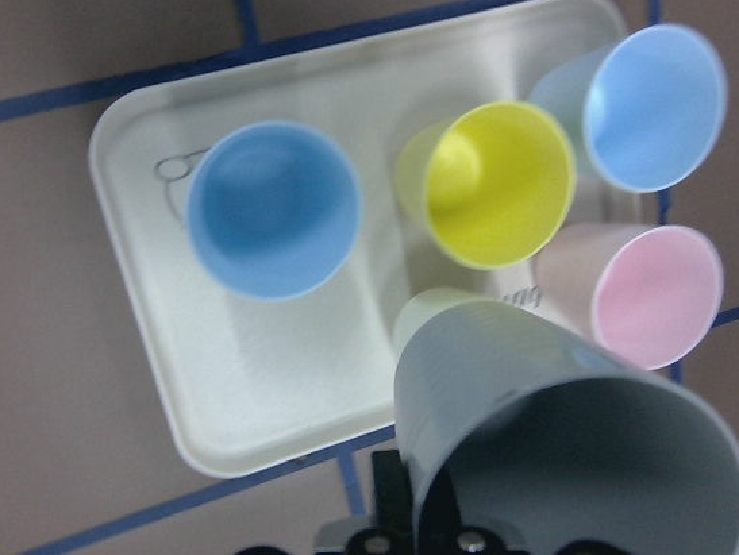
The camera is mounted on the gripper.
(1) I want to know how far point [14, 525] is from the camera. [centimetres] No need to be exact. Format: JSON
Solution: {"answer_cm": 35}
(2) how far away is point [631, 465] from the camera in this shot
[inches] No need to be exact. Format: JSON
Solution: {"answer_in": 7}
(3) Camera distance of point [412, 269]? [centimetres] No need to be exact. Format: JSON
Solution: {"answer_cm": 37}
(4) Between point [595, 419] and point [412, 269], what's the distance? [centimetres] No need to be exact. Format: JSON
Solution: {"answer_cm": 18}
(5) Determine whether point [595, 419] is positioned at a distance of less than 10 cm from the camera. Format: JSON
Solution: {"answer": false}
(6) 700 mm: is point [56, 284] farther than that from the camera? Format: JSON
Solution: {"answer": false}
